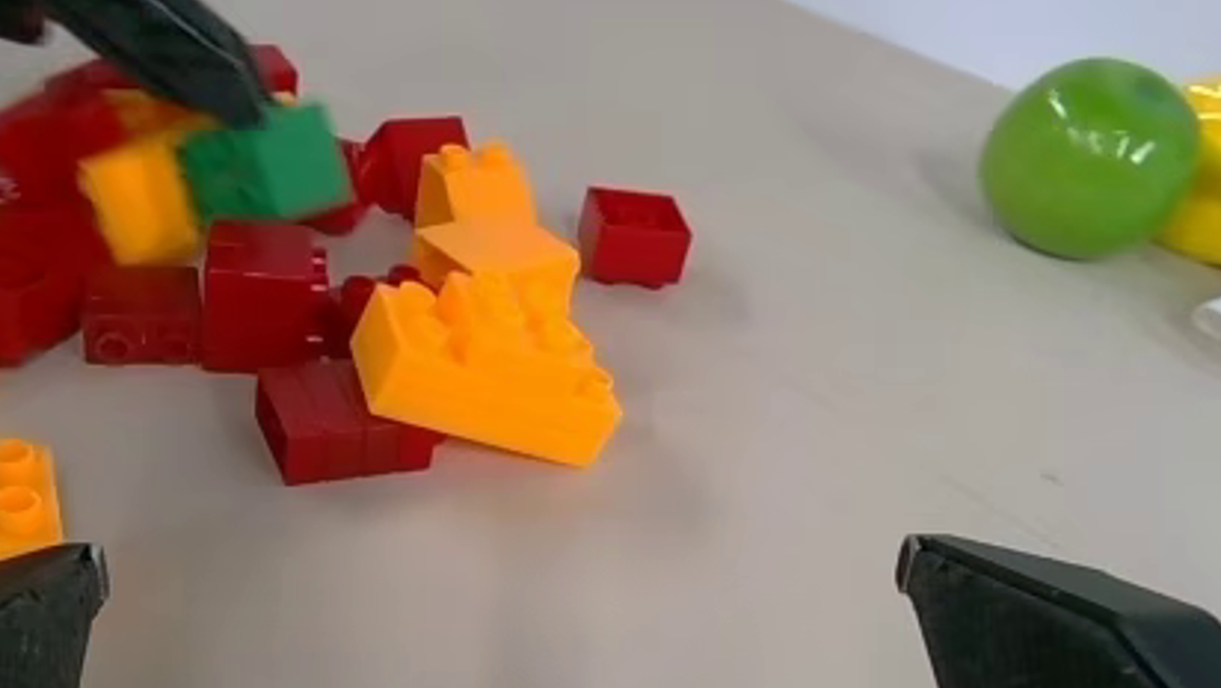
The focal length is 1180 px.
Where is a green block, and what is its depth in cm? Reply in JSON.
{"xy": [277, 170], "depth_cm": 31.3}
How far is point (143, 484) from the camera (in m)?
0.275
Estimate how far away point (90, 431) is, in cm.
28.8
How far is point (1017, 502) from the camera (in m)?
0.318
